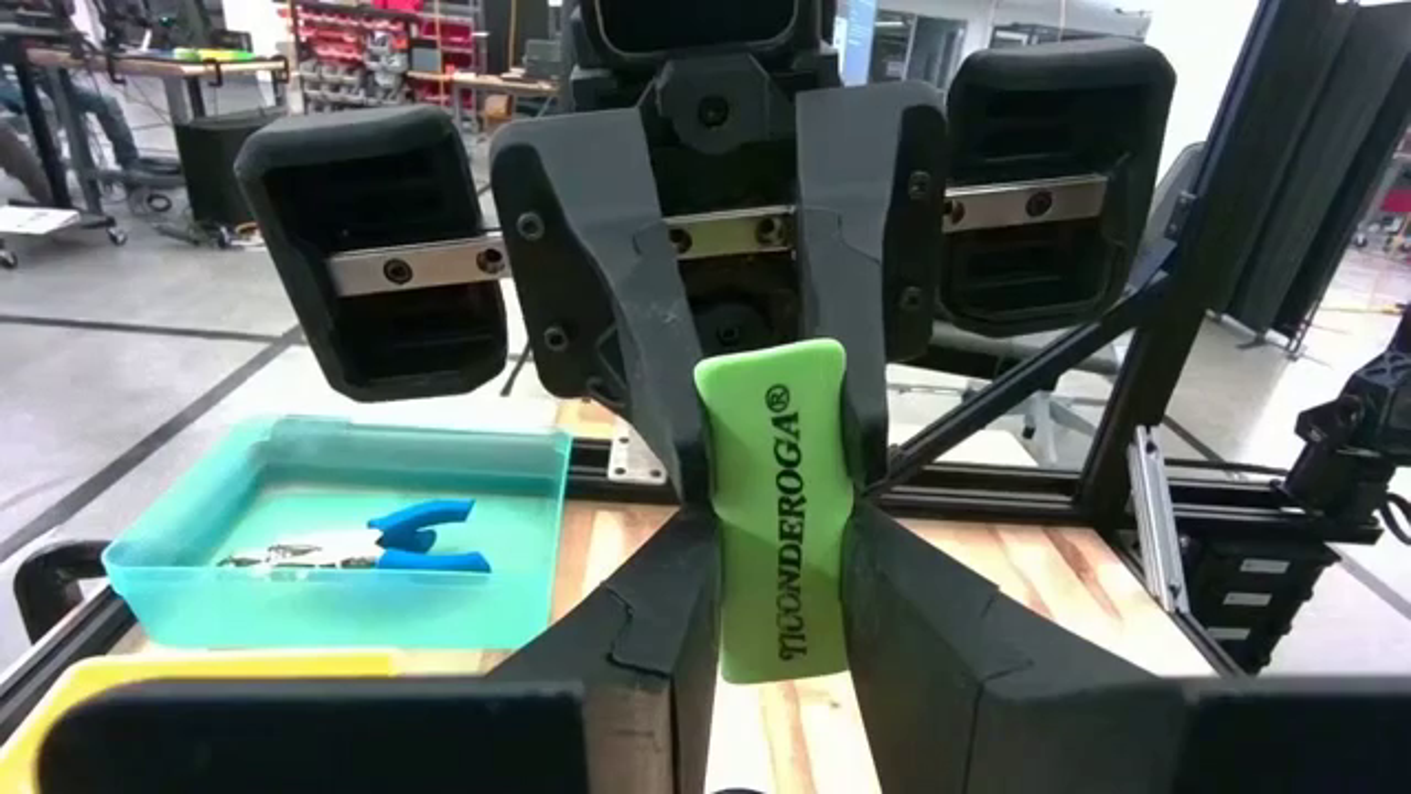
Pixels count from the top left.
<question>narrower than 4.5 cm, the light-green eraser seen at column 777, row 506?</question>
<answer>Yes</answer>
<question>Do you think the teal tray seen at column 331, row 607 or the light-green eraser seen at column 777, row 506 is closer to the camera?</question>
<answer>The light-green eraser</answer>
